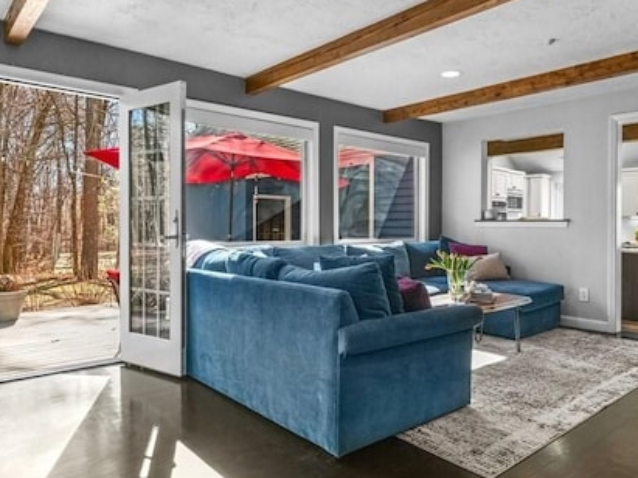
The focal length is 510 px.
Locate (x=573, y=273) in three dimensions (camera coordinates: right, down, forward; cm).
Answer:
(275, 38, 527)

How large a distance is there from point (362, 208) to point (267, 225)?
136 cm

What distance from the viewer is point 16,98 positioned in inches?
258

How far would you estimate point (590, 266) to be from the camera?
5.12 metres

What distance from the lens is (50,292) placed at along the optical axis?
23.0 ft

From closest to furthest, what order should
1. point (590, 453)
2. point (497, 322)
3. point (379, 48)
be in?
1. point (590, 453)
2. point (379, 48)
3. point (497, 322)

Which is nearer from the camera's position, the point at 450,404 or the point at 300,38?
the point at 450,404

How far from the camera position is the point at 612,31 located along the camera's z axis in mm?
3504

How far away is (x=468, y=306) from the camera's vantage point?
296 cm

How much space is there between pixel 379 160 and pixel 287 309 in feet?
13.2

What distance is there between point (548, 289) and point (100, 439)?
416cm

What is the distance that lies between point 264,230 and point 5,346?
103 inches

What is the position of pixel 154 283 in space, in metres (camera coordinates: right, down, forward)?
(-1.26, 0.34, 4.08)

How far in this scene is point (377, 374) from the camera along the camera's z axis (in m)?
2.57

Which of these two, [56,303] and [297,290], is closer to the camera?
[297,290]

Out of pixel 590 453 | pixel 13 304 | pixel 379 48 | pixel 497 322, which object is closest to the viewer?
pixel 590 453

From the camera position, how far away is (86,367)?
164 inches

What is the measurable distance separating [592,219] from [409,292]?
3.23 m

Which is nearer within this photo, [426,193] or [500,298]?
[500,298]

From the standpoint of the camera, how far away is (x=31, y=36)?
380cm

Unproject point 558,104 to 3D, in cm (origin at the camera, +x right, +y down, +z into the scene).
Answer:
(265, -148, 540)

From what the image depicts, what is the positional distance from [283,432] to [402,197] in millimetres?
4326

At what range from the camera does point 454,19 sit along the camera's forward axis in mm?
3006
